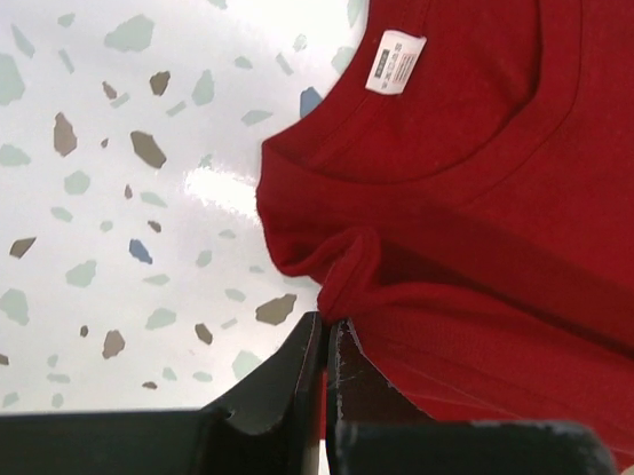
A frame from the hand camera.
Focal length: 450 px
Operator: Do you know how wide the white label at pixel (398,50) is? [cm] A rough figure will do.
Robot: Looks like 2 cm.
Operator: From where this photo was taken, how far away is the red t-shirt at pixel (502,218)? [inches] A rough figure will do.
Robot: Estimated at 9 in.
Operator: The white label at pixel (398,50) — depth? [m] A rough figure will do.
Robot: About 0.20 m.
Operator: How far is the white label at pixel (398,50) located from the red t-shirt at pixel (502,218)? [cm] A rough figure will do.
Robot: Straight line: 9 cm.
